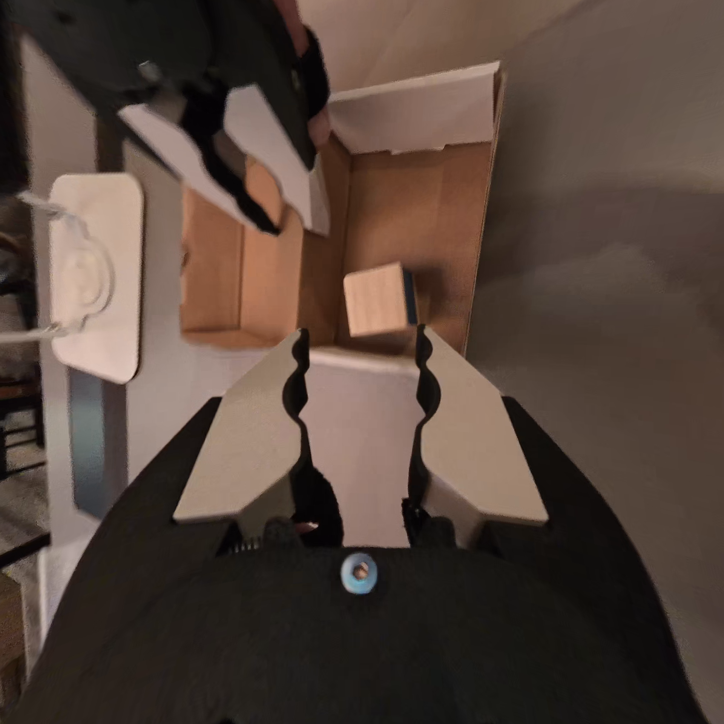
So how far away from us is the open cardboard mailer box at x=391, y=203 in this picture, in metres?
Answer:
0.218
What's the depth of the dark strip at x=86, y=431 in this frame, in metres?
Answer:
0.397
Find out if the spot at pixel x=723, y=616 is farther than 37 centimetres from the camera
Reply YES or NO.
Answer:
NO
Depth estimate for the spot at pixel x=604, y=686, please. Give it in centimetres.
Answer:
3.9
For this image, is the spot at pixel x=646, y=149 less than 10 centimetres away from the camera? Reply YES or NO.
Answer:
NO
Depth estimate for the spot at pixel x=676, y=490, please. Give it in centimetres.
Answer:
17.6
